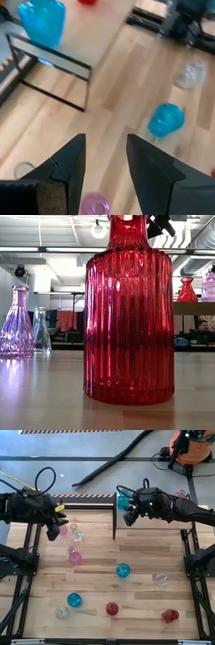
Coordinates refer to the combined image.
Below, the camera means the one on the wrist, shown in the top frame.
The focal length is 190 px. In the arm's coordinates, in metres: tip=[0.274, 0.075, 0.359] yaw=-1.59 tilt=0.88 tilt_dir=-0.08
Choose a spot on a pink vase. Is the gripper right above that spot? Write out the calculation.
Pink vase: pixel (95, 205)
Going straight down, the gripper lands at: (86, 201)
Error right in the image ~ 0.021 m
Error up in the image ~ -0.009 m
Image right, in the arm's axes = (cos(yaw), sin(yaw)) = (cos(-1.59), sin(-1.59)) = (-0.019, -1.000)
Image up, in the arm's axes = (-sin(yaw), cos(yaw)) = (1.000, -0.019)
Move = error right * image right + error up * image up = 0.021 * (-0.019, -1.000) + (-0.009) * (1.000, -0.019) = (-0.009, -0.021) m
Goal = tip + move = (0.274, 0.075) + (-0.009, -0.021) = (0.265, 0.054) m
Distance to move = sqrt((-0.009)**2 + (-0.021)**2) = 0.023 m
Lined up (within 0.02 m)? 0.023 >= 0.02, so no
